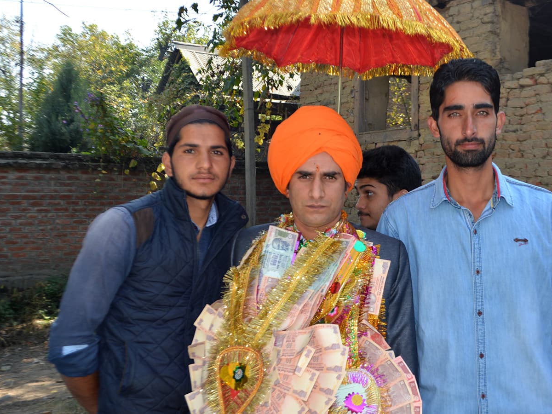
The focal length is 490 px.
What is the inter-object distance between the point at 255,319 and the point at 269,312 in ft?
0.18

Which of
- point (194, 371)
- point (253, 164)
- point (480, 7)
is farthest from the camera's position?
point (480, 7)

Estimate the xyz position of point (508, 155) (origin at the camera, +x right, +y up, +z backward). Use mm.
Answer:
(2834, 631, -5895)

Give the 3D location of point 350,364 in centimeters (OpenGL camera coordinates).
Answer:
(26, -55, -170)

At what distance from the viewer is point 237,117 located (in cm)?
637

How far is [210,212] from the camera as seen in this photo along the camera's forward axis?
226cm

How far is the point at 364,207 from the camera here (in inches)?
118

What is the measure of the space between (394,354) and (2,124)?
42.4 feet

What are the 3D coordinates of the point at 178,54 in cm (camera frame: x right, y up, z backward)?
(-321, 503, -1645)

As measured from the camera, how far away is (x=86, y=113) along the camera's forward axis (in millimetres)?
10553

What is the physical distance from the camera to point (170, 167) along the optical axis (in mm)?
2250

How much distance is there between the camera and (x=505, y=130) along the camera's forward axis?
5.89 metres

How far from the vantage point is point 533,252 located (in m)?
1.78

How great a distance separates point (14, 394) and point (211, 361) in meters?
4.56

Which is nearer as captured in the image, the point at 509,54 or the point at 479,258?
the point at 479,258

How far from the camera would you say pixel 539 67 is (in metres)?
5.58

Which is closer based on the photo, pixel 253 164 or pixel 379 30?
pixel 379 30

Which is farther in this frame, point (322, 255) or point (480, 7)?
point (480, 7)

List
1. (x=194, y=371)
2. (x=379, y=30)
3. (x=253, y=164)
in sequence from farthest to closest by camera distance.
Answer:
(x=253, y=164) → (x=379, y=30) → (x=194, y=371)

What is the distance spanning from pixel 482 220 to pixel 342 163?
583 mm

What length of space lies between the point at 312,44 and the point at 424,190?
0.98 meters

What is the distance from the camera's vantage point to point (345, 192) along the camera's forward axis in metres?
1.98

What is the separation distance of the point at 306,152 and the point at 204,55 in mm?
15387
